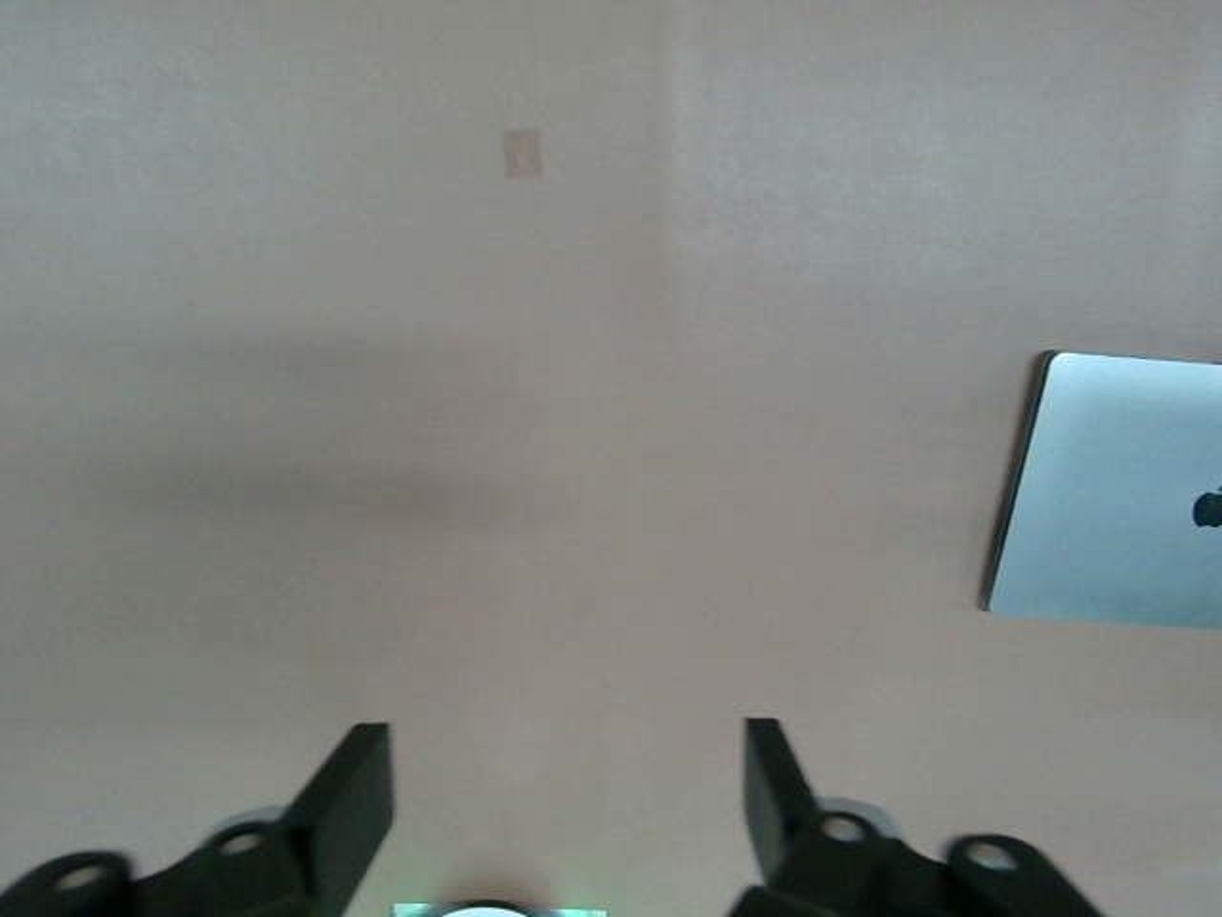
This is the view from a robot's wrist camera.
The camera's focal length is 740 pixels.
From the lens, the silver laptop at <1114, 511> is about 56.4 cm away.
